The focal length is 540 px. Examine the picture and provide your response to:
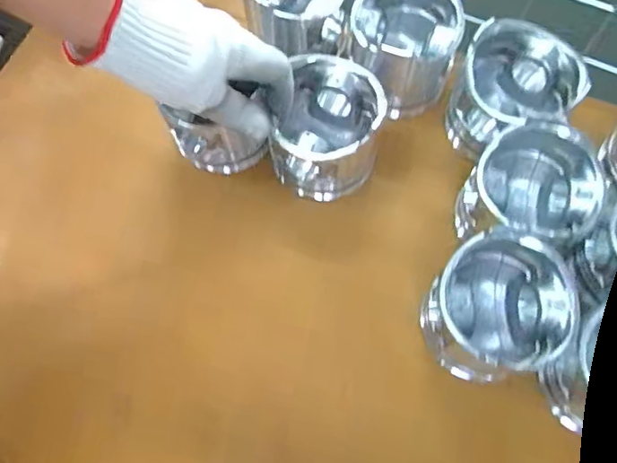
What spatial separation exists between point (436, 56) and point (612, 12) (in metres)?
0.133

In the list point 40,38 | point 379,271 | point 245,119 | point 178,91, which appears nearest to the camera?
point 178,91

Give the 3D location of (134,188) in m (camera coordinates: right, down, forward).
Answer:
(-0.152, -0.037, 0.472)

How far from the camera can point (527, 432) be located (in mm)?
386

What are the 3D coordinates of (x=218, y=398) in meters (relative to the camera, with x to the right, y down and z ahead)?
(-0.068, 0.126, 0.406)

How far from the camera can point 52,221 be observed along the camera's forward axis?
0.460 m

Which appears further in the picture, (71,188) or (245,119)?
(71,188)

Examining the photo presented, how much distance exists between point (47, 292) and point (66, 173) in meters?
0.107

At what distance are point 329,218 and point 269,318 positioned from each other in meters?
0.095

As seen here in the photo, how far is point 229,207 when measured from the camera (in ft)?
1.509

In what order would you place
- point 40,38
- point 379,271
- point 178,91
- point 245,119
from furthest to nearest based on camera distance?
1. point 40,38
2. point 379,271
3. point 245,119
4. point 178,91

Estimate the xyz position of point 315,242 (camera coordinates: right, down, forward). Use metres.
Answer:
(0.006, 0.009, 0.444)

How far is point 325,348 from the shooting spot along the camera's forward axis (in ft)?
1.370

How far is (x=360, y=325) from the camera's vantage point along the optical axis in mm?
421

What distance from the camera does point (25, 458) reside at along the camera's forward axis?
1.250 ft

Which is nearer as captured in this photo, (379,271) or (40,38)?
(379,271)

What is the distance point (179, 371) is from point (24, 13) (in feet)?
0.857

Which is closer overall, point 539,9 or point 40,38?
point 539,9

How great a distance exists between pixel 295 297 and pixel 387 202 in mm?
111

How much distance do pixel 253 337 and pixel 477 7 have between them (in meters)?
0.333

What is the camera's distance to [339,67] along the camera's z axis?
0.418 m

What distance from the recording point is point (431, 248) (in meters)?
0.439

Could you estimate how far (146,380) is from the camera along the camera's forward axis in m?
0.409
